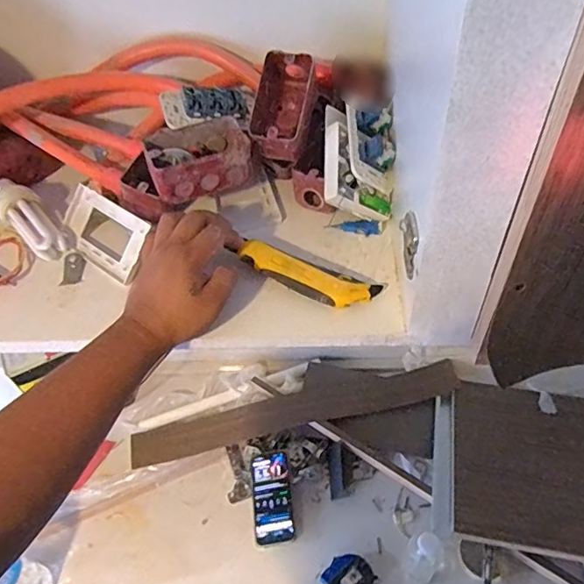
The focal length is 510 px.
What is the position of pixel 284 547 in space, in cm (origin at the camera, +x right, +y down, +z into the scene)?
(-1.3, 46.5, 93.3)

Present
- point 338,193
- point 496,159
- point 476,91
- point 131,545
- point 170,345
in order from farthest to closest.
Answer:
point 131,545, point 338,193, point 170,345, point 496,159, point 476,91

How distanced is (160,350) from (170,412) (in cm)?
71.1

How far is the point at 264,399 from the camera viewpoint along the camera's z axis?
1088 millimetres

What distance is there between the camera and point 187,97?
573mm

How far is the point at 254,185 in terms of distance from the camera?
2.098ft

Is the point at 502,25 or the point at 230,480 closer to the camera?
the point at 502,25

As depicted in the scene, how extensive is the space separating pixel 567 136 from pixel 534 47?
2.10 inches

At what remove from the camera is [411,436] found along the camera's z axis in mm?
1040

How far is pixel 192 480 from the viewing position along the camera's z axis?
40.10 inches

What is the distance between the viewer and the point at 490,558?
0.863 meters

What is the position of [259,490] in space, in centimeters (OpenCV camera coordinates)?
(-6.2, 37.9, 98.2)

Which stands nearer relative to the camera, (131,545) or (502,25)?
(502,25)

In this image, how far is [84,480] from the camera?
1.051 metres

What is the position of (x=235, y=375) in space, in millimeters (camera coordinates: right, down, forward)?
(-123, 183, 1128)

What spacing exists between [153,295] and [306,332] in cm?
14.7

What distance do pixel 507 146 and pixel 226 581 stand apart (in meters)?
0.888

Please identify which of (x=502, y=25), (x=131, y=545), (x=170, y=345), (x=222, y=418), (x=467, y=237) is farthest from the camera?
(x=222, y=418)

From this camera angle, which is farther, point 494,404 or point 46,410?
point 494,404

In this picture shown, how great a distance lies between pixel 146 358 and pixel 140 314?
0.043m

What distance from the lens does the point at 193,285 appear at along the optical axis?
0.456m

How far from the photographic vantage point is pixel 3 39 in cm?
78.4

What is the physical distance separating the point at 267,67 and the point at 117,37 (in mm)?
443
